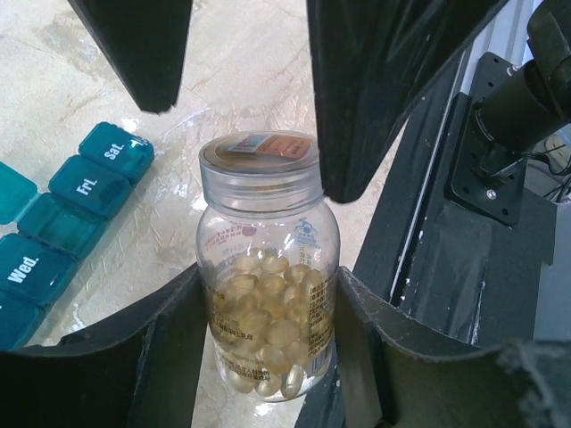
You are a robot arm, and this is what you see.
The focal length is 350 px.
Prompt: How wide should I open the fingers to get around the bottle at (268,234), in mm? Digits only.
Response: 47

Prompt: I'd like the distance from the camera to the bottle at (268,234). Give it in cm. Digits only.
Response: 10.2

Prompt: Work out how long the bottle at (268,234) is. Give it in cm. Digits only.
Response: 9.8

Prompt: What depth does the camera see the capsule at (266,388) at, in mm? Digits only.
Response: 126

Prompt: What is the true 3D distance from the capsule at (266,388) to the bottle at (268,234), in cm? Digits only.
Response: 6.2

